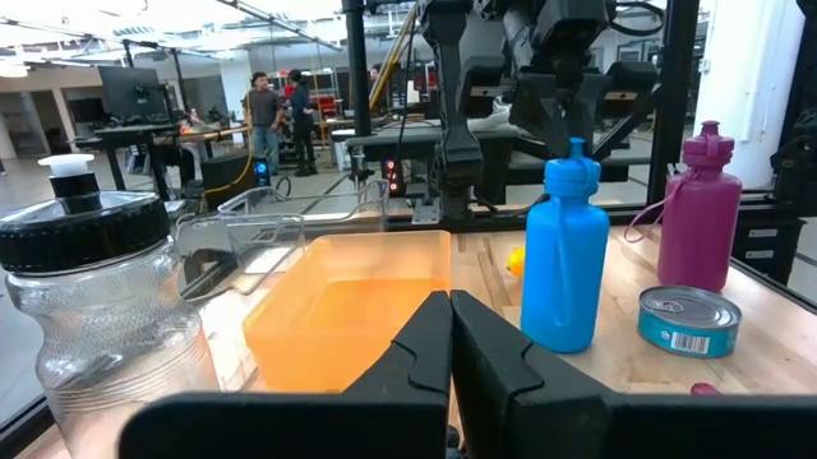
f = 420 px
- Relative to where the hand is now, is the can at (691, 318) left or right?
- Right
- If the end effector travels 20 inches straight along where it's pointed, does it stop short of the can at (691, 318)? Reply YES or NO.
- NO
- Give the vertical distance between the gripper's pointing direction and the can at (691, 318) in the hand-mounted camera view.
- 5.9 inches down
